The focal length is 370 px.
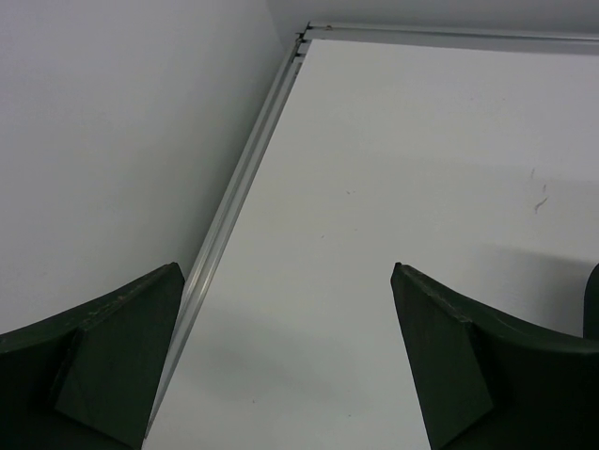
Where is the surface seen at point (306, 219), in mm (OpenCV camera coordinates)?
(9, -7, 473)

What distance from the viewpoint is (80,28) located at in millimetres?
344

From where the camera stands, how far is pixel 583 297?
0.362 meters

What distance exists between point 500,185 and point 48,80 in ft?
1.565

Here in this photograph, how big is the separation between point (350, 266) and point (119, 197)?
282mm

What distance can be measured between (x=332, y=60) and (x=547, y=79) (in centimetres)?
29.1

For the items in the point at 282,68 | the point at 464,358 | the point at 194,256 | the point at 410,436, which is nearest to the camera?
the point at 464,358

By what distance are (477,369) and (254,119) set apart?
622 mm

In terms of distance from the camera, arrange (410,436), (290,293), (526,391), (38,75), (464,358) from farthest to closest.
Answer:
1. (290,293)
2. (410,436)
3. (38,75)
4. (464,358)
5. (526,391)

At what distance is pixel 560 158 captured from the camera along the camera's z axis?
0.418m

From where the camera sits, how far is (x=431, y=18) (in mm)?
541

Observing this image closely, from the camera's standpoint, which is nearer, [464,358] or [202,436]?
[464,358]

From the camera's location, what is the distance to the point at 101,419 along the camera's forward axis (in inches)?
3.53

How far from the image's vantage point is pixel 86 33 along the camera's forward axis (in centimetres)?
34.9

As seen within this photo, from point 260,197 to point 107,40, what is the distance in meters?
0.244

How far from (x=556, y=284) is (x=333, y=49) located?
442 mm

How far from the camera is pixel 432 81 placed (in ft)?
1.646

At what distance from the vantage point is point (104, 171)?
0.404 metres

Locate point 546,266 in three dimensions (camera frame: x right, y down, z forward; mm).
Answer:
(259, 44, 380)

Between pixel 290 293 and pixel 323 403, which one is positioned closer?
pixel 323 403

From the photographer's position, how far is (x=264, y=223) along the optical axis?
0.486 metres

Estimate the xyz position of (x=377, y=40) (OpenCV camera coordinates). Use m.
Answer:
(0.120, -0.282, 0.561)

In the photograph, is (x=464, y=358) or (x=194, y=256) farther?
(x=194, y=256)
